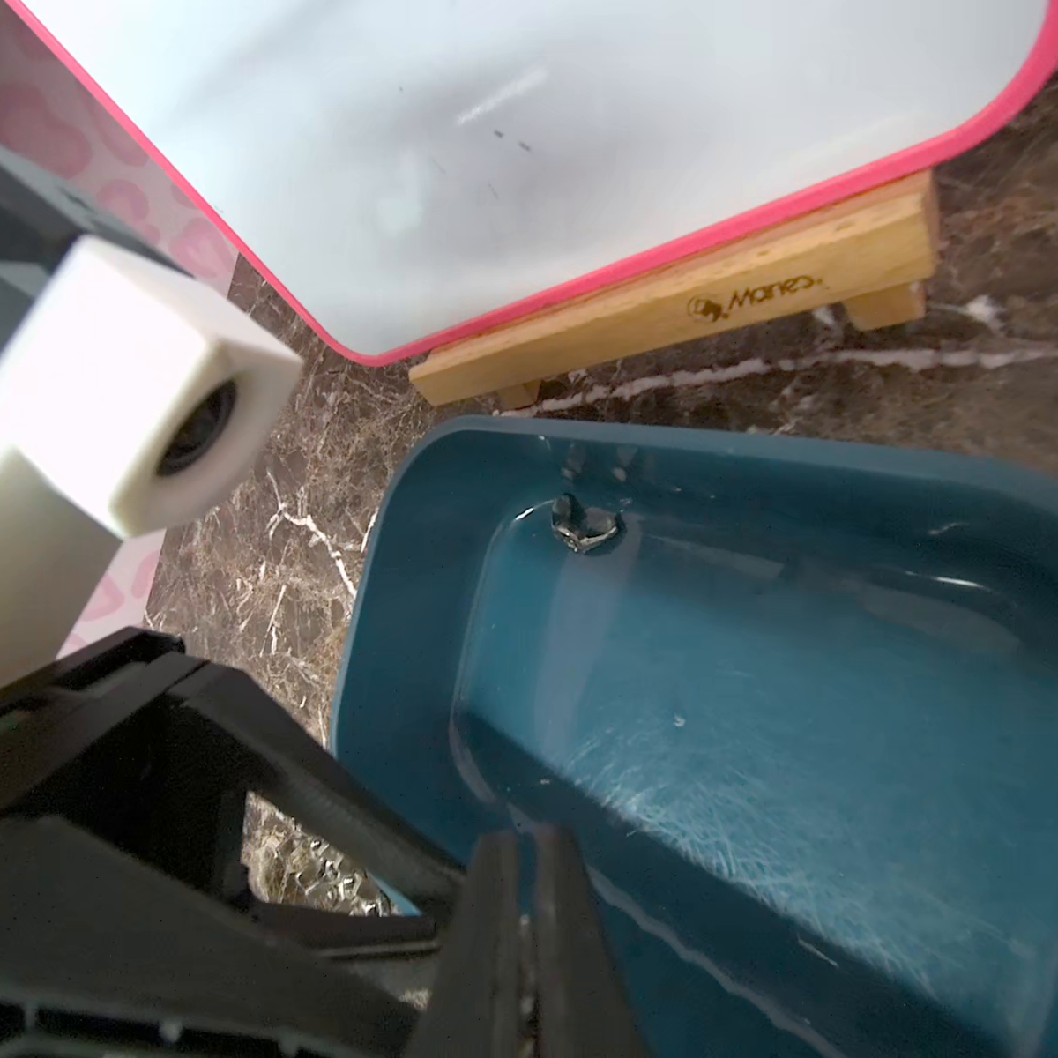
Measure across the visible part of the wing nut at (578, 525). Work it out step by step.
Physical span ≈ 2.9 cm
Edges: (551, 513), (610, 539)
Span in pixels = √((610 − 551)² + (539 − 513)²) = 64 px
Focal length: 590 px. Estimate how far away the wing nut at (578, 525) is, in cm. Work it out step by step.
Depth = focal length × physical span ÷ span in pixels = 590 × 2.9 ÷ 64 = 26.7 cm
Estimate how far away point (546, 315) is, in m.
0.215
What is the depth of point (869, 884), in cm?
17.0
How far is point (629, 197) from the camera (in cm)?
18.1
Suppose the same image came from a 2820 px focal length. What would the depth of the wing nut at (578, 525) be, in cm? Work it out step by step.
Depth = focal length × physical span ÷ span in pixels = 2820 × 2.9 ÷ 64 = 127.8 cm
